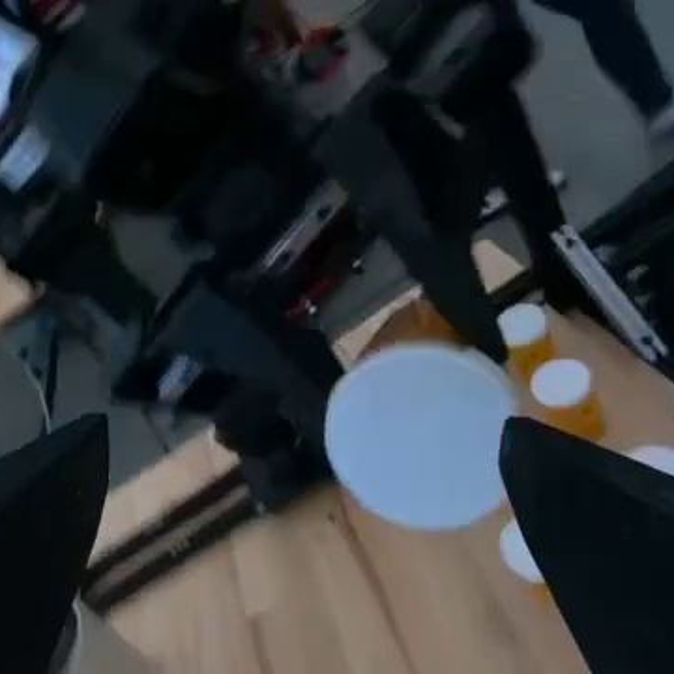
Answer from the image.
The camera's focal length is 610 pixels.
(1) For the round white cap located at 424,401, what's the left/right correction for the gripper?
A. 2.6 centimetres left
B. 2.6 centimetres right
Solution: B
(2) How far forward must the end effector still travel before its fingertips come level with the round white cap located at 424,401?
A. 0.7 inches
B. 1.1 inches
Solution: B
